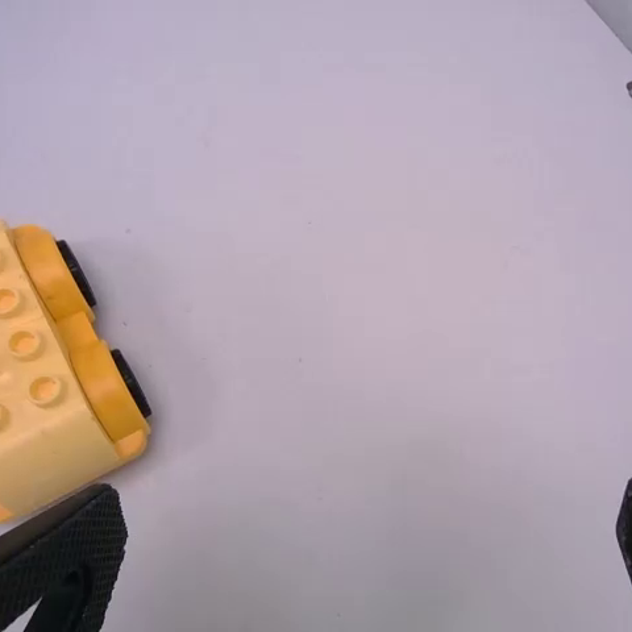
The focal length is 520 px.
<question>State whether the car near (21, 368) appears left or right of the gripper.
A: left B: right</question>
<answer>A</answer>
